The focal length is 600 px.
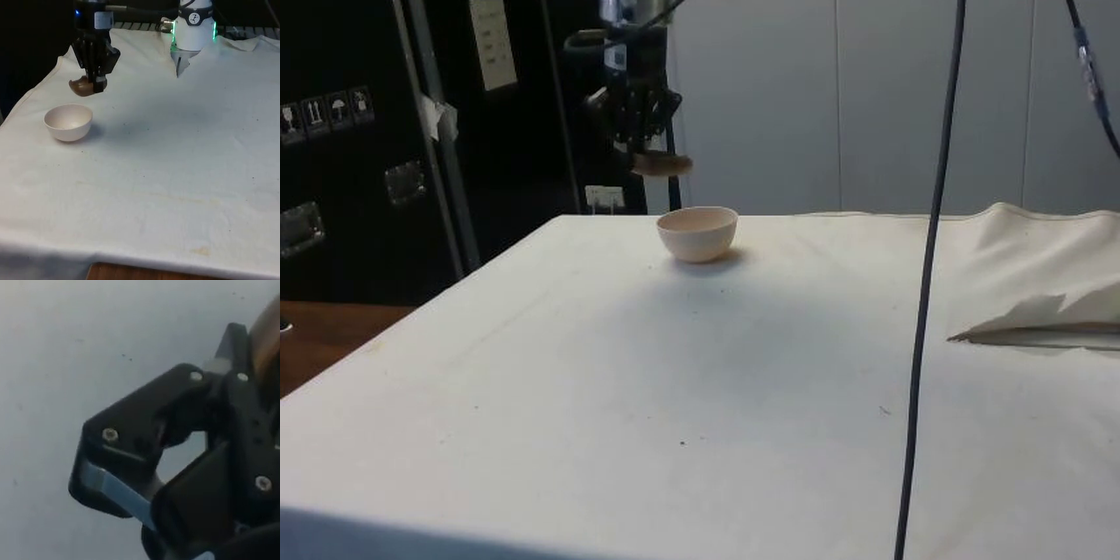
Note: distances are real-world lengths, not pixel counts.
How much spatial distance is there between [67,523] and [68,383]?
13.1cm

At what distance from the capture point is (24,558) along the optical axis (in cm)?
53.7

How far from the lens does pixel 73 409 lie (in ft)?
1.509

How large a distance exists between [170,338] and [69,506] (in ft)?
0.567

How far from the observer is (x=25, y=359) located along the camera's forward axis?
44.5 centimetres

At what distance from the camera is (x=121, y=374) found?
443 millimetres

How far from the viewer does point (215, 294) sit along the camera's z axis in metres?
0.409

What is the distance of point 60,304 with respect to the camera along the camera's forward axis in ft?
1.387

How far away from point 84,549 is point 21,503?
0.069 metres

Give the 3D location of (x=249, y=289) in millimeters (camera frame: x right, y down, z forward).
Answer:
(74, -88, 405)

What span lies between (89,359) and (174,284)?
8.2 centimetres

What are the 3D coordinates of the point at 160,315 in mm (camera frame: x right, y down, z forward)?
(14, -73, 419)

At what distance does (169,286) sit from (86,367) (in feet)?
0.280

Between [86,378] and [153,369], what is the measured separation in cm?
5.0

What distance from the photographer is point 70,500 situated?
0.502m

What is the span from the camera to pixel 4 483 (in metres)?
0.499

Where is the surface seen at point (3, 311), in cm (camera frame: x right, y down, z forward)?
(-9.4, -7.5, 42.9)

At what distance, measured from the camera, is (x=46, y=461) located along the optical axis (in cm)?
48.5
